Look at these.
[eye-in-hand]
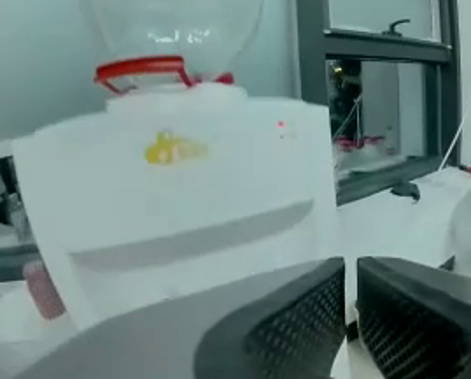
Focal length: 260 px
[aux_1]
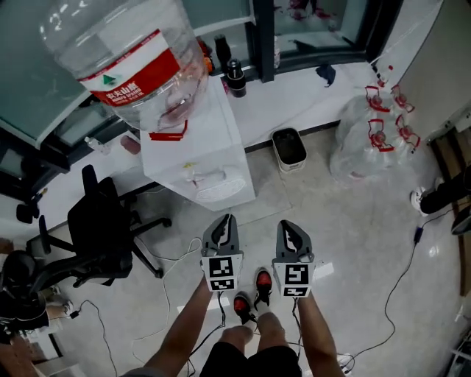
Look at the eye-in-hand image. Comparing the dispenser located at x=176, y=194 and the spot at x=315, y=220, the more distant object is the spot at x=315, y=220.
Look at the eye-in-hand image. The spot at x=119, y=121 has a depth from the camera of 217 millimeters.
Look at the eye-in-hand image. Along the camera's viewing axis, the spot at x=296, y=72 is 836 millimeters out.
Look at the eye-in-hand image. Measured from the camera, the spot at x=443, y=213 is 816 millimeters away.
